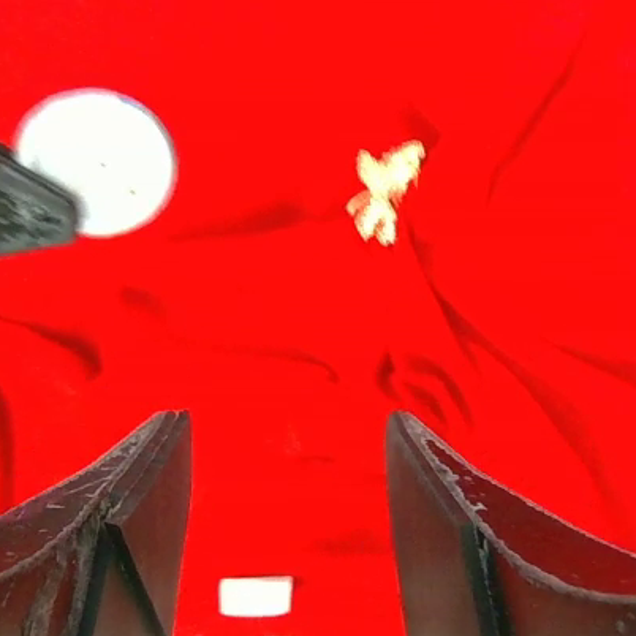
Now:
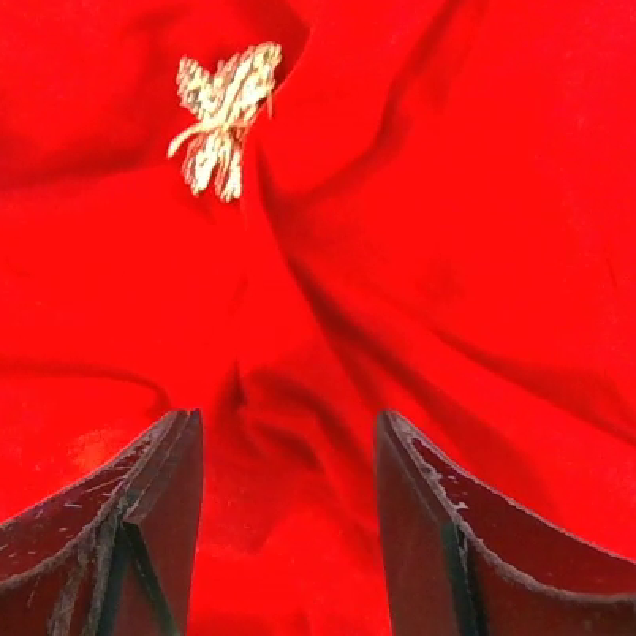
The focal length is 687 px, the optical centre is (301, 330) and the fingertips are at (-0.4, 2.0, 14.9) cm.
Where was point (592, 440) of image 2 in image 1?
out of view
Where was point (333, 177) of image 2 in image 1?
[456, 230]
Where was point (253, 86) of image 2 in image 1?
[405, 169]
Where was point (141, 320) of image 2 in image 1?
[322, 321]
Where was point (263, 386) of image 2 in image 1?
[407, 361]
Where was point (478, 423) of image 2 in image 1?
[559, 392]
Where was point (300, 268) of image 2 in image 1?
[435, 287]
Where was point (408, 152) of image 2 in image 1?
[513, 213]
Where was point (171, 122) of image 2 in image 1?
[347, 191]
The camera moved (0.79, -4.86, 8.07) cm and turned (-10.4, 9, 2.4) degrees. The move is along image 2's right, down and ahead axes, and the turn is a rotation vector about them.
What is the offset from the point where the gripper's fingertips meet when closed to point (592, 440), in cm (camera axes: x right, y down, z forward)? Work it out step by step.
In image 1: out of view, so can't triangulate
Depth by eye ~ 16.2 cm
Right of the camera = (x - centre x) * depth / focal length = (592 - 301) * 16.2 / 687 = 6.9 cm
Down from the camera = (y - centre y) * depth / focal length = (440 - 330) * 16.2 / 687 = 2.6 cm
Offset = (right, down, depth) - fingertips = (6.9, 2.6, 16.2) - (-0.4, 2.0, 14.9) = (7.3, 0.6, 1.3) cm
Between the fingers? no
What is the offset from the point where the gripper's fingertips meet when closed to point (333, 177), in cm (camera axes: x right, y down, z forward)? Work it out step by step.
In image 1: (456, 230)
Lens distortion: small
With the camera's turn undone = (456, 230) rotated by (10.4, -9, -2.4) degrees = (343, 97)
Shift in y = 97 - 177 = -80 px
Pixels from centre = 97 - 330 = -233 px
Depth = (focal length * move down - pixels from centre * move ahead) / shift = (687 * (-4.86) - (-233) * 8.07) / (-80) = (-3338.82 - (-1880.31)) / (-80) = -1458.51 / (-80) = 18.2 cm
Right of the camera = (x - centre x) * depth / focal length = (333 - 301) * 18.2 / 687 = 0.8 cm
Down from the camera = (y - centre y) * depth / focal length = (177 - 330) * 18.2 / 687 = -4.1 cm
Offset = (right, down, depth) - fingertips = (0.8, -4.1, 18.2) - (-0.4, 2.0, 14.9) = (1.2, -6.1, 3.3) cm
Between the fingers? no
